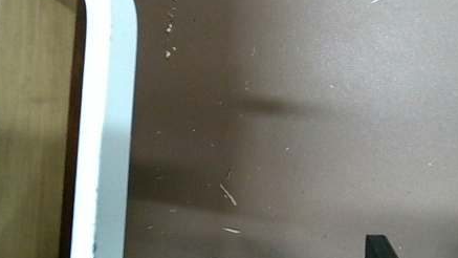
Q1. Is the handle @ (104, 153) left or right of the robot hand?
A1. Left

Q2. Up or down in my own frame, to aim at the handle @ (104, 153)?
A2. Up

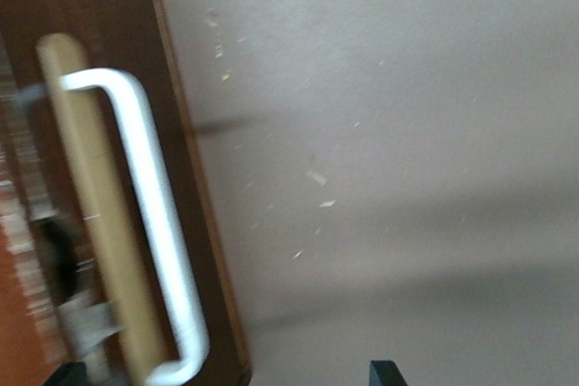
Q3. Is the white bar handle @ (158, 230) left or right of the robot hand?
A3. Left

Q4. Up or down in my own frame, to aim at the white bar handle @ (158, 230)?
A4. Up

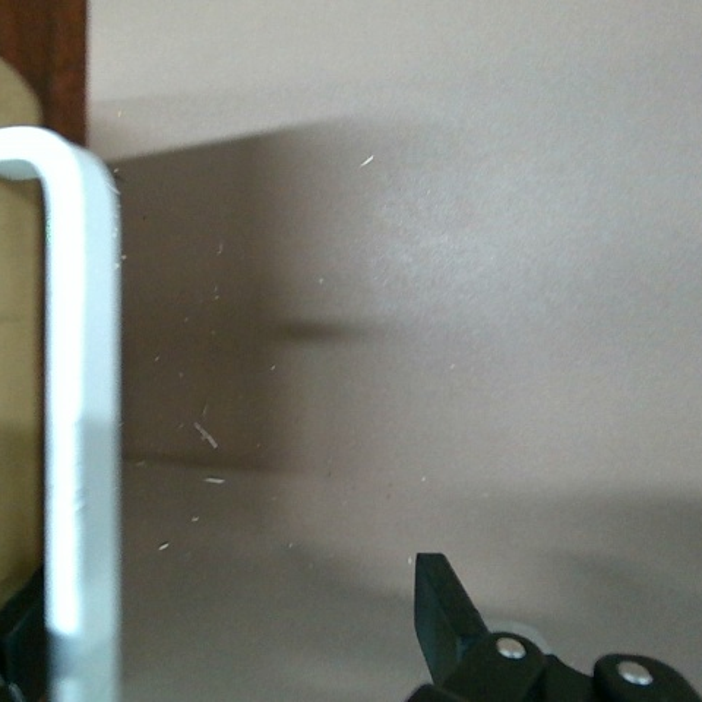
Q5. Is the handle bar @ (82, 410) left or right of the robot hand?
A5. Left

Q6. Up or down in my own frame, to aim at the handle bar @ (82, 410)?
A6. Up

